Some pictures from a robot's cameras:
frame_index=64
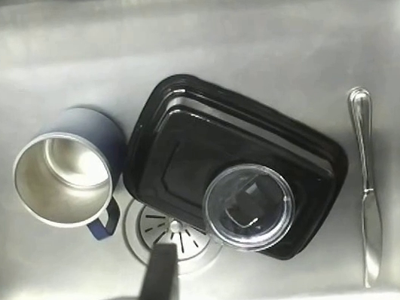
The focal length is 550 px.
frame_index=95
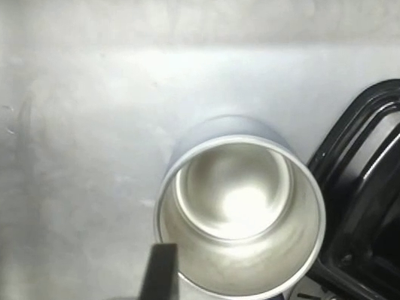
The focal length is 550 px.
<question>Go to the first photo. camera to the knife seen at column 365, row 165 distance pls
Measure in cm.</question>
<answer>57.0</answer>
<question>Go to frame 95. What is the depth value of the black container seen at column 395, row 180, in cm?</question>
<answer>32.0</answer>
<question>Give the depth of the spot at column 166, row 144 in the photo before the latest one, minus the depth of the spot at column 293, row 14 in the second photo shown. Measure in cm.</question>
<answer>18.3</answer>
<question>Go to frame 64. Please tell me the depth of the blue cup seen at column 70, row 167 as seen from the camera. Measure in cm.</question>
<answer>58.9</answer>
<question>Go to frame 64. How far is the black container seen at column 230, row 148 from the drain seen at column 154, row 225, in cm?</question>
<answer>14.5</answer>
